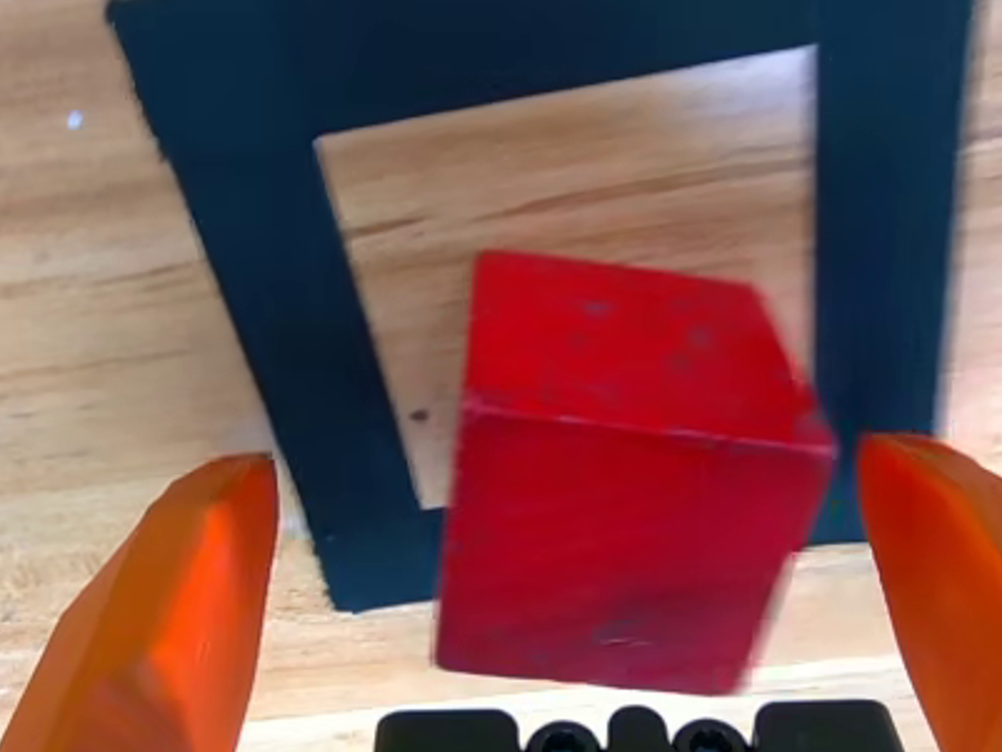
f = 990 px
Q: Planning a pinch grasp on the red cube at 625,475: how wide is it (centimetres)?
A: 4.0
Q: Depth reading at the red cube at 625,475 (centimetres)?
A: 10.6
